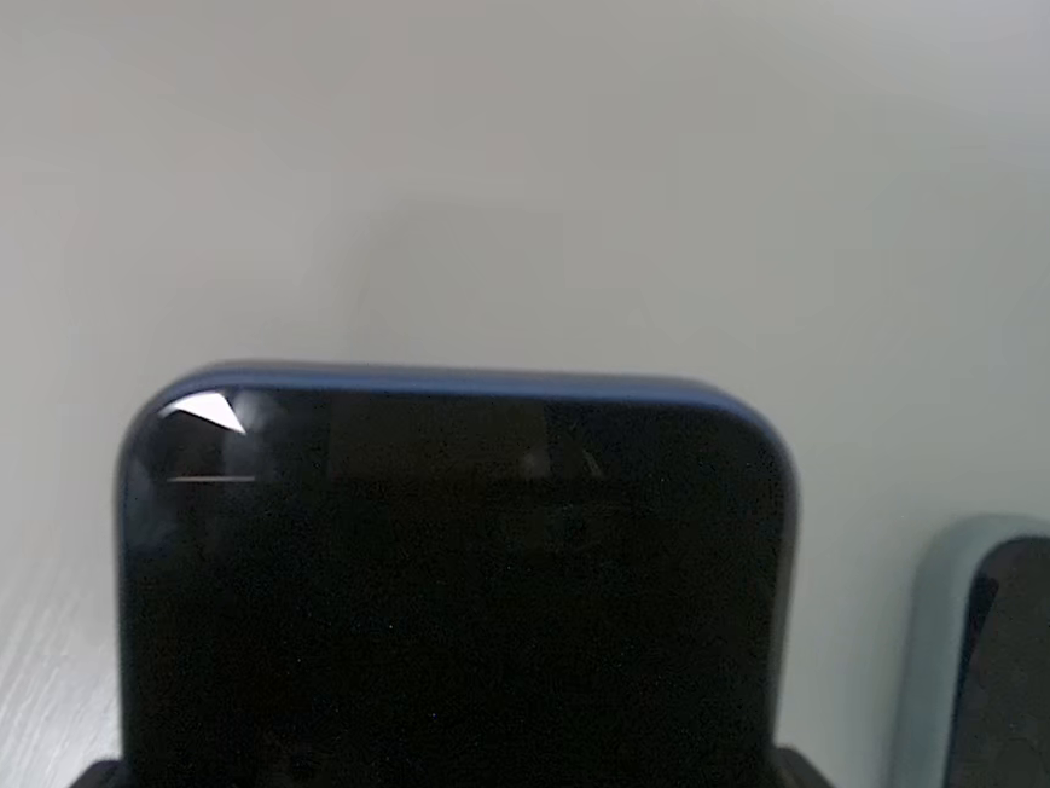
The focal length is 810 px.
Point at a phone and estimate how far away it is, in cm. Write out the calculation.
Position in the image: (451, 584)
Edge pixels: (123, 724), (771, 724)
Span in the image = 771 - 123 = 648 px
True span ≈ 6.7 cm
Distance from the camera = focal length * true span / span in the image = 810 * 6.7 / 648 = 8.4 cm
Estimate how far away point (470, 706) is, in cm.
8.4
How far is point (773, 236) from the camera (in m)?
0.149
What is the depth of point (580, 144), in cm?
15.0
